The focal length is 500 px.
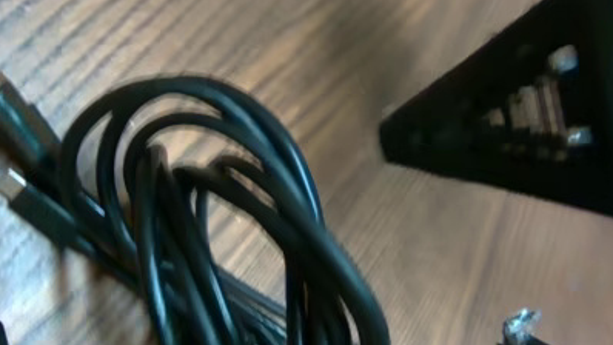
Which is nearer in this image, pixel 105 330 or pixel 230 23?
pixel 105 330

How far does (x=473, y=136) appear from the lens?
16.8 cm

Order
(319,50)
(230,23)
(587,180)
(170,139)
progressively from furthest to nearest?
(319,50), (230,23), (170,139), (587,180)

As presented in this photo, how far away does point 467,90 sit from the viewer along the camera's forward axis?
0.538ft

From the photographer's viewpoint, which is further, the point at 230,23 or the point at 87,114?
the point at 230,23

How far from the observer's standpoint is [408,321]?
25.2cm

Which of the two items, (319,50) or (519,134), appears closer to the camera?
(519,134)

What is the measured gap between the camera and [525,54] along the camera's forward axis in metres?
0.150

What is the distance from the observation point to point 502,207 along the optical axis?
1.036 ft

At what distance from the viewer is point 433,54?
0.970ft

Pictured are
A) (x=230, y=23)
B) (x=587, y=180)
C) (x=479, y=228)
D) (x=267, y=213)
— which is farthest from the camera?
(x=479, y=228)

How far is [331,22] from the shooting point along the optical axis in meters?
0.249

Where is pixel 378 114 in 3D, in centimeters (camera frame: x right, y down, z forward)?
(3.6, -2.9, 26.0)

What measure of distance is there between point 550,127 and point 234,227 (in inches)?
4.54

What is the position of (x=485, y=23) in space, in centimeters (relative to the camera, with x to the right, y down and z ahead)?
(11.5, -9.6, 33.4)

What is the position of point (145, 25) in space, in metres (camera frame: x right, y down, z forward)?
(-0.062, -0.057, 0.187)

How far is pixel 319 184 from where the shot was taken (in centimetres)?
23.0

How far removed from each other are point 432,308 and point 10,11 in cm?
23.0

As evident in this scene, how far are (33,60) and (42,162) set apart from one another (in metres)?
0.038

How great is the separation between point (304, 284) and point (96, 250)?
78 mm

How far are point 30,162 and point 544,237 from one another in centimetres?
31.1

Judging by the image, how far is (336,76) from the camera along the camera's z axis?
0.806 ft

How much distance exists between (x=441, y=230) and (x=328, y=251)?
0.574 ft
